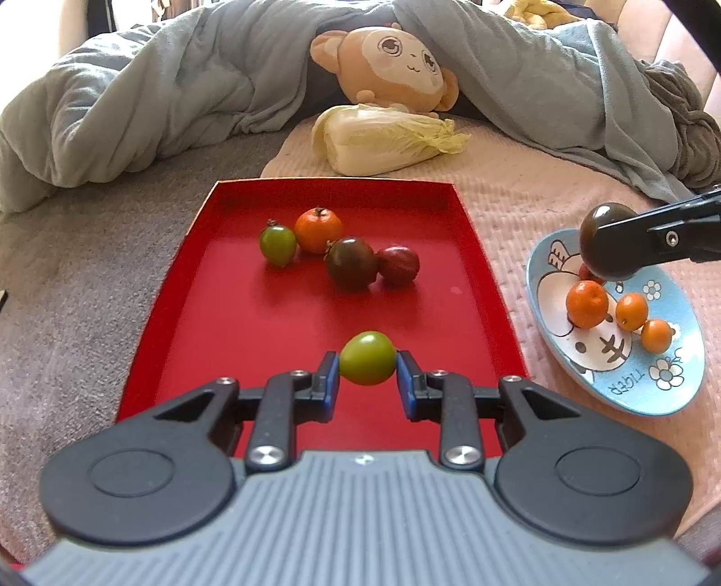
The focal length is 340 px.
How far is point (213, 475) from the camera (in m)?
0.05
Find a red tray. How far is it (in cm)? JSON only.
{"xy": [229, 314], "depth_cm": 23.6}
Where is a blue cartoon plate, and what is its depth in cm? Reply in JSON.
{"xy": [607, 359], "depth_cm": 21.2}
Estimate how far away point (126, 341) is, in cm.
21.7
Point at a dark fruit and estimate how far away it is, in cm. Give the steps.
Pixel: (399, 265)
Endpoints: (378, 268), (419, 262)
Size in pixels = sqrt((419 - 378)^2 + (268 - 262)^2) = 41 px
Actual size: about 3.1 cm
Depth = focal length * actual size / size in pixels = 340 * 3.1 / 41 = 25.7 cm
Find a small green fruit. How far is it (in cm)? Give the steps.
Pixel: (279, 243)
Endpoints: (269, 261), (286, 226)
Size in pixels = sqrt((286 - 269)^2 + (261 - 226)^2) = 39 px
Actual size: about 3.1 cm
Depth = focal length * actual size / size in pixels = 340 * 3.1 / 39 = 27.0 cm
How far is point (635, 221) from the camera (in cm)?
9.6
